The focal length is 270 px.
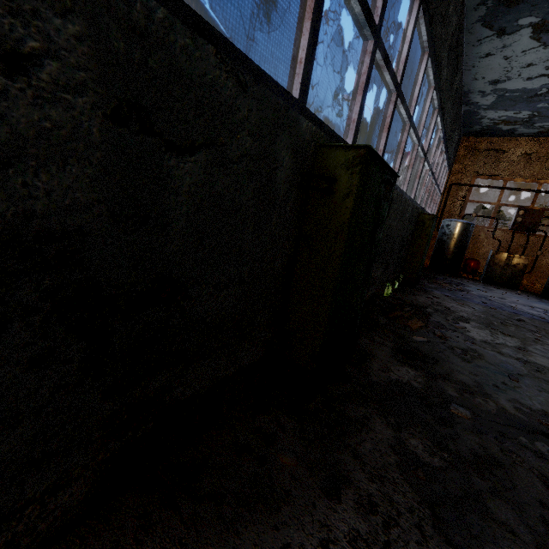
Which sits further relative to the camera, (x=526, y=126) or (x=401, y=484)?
(x=526, y=126)

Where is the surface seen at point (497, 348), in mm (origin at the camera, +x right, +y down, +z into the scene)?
(4229, 1410, 5215)

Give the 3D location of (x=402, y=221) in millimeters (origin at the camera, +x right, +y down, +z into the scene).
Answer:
(3261, -1342, 6980)

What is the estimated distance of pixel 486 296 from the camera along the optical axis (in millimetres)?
10195

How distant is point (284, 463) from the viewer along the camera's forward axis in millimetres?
2109

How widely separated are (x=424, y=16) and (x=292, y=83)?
3715mm

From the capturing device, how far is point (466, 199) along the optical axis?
46.9ft

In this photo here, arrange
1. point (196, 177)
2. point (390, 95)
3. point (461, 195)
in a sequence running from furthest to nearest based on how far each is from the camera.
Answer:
point (461, 195) → point (390, 95) → point (196, 177)

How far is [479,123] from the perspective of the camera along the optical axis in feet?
39.7

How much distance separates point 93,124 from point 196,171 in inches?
20.8

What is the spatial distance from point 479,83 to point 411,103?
6.66 meters

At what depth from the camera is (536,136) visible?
41.0 ft

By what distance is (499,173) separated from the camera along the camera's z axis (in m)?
13.4

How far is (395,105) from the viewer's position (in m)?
4.16

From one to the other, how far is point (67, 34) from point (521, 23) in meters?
9.82

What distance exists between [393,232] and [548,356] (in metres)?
3.75

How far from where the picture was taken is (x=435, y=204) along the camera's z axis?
12945 mm

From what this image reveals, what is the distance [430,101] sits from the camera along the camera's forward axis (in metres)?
6.01

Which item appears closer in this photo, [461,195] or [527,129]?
[527,129]

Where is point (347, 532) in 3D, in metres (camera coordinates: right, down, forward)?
(0.46, 1.62, 1.72)

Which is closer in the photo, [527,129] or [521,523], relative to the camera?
[521,523]

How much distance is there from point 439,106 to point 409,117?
10.3 ft

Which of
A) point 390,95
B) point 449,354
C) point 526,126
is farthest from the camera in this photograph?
point 526,126
